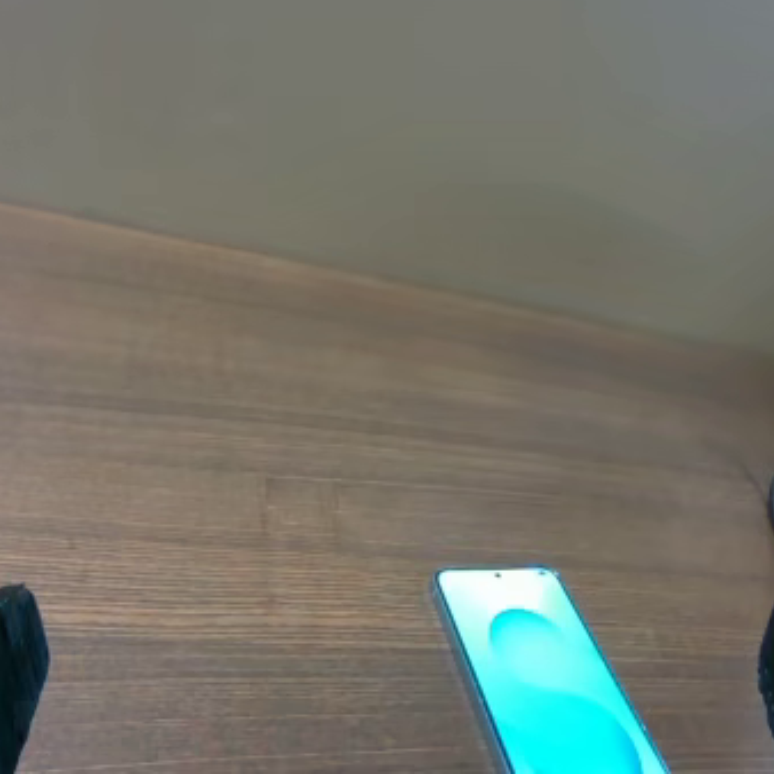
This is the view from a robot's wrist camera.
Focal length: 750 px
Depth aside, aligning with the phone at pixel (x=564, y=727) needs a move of 0.06 m right and 0.19 m down.
